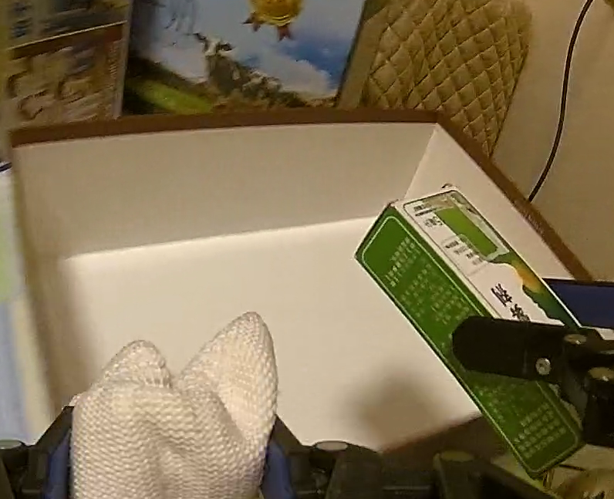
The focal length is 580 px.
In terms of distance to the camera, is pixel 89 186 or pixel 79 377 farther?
pixel 89 186

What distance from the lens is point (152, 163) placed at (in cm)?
37.2

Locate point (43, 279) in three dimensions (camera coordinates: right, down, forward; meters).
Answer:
(-0.182, 0.020, 0.374)

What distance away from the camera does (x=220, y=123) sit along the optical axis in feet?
1.237

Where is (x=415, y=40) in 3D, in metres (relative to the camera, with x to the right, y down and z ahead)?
(0.147, -0.262, 0.698)

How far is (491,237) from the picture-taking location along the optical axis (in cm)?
23.6

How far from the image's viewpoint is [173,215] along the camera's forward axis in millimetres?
416

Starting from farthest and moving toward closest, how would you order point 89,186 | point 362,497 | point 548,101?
point 548,101
point 89,186
point 362,497

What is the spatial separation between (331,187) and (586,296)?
279mm

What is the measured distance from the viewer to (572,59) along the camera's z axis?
772 mm

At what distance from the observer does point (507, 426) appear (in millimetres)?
192

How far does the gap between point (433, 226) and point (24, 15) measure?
0.337m

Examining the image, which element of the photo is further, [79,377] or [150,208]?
[150,208]

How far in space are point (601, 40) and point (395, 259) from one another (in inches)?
27.96

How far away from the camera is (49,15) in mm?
389

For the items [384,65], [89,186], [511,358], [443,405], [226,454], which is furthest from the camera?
[384,65]

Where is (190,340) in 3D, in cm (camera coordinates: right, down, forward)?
(-7.7, 6.1, 37.9)

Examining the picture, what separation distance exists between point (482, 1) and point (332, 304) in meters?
0.527

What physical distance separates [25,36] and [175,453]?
383mm

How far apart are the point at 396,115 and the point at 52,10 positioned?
0.920 feet

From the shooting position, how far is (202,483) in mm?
117

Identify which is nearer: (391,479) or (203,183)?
(391,479)

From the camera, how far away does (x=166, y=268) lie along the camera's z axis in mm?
417
